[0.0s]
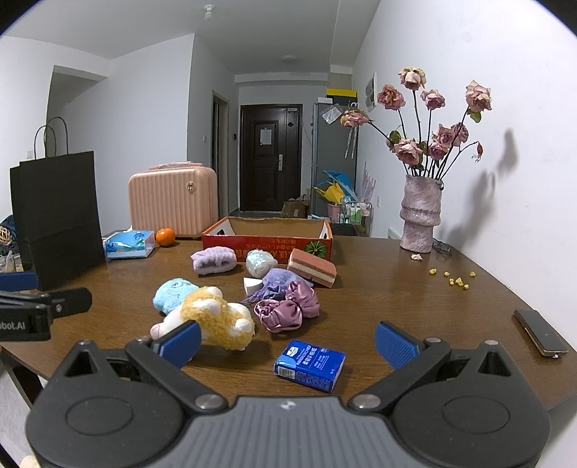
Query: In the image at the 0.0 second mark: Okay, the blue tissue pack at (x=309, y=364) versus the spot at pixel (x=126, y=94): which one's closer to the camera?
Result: blue tissue pack at (x=309, y=364)
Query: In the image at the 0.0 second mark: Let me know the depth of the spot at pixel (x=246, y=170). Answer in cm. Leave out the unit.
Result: 495
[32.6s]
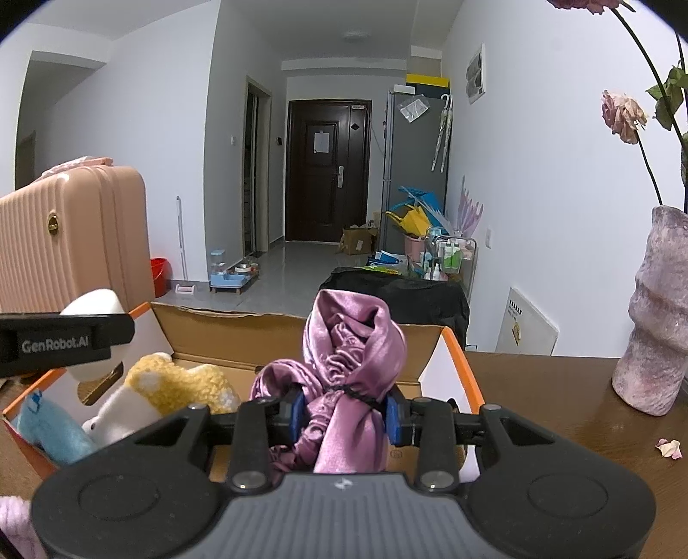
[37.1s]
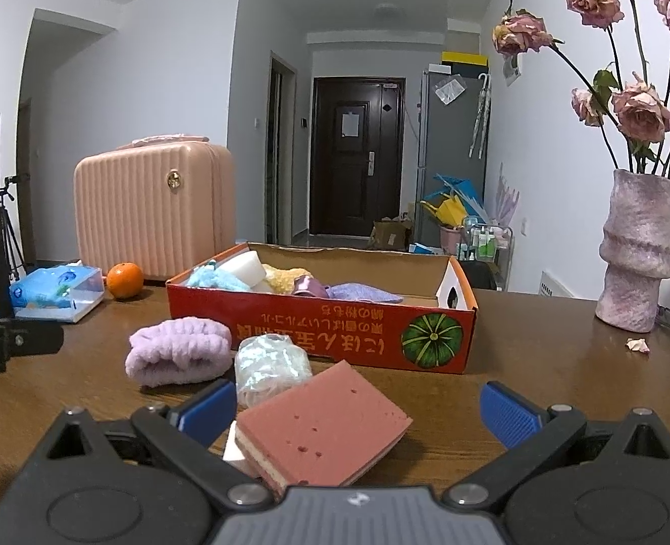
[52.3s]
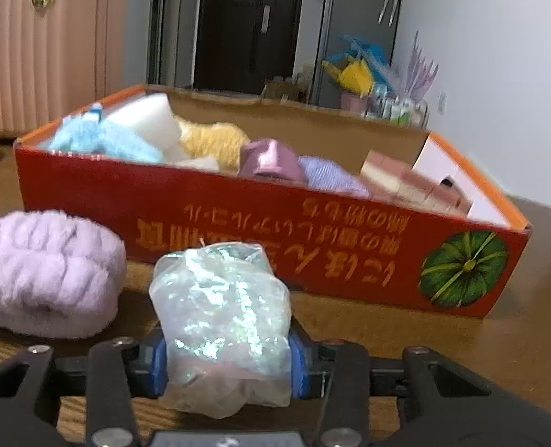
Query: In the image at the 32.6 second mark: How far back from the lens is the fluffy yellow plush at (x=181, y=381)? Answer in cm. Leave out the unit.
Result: 22
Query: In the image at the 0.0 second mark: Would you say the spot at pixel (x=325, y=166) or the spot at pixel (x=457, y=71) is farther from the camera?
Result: spot at pixel (x=325, y=166)
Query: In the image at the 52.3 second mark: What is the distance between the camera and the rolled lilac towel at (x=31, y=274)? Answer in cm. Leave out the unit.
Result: 14
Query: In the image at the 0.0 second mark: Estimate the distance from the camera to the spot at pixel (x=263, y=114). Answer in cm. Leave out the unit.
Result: 453
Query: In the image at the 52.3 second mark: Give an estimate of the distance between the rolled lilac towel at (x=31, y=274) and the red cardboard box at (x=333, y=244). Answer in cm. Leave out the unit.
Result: 15
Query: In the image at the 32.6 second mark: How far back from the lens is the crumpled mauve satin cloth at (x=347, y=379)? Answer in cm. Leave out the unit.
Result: 12
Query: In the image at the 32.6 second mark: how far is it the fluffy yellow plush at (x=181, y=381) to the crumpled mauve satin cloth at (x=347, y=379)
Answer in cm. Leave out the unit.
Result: 17
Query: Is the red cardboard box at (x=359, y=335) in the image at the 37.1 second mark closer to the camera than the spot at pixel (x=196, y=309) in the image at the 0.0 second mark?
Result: no
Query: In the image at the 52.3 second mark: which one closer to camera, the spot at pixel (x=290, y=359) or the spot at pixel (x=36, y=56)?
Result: spot at pixel (x=290, y=359)
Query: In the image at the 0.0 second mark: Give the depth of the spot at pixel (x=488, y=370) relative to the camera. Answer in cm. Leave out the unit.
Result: 7
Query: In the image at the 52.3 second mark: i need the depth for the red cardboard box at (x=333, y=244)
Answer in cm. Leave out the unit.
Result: 22
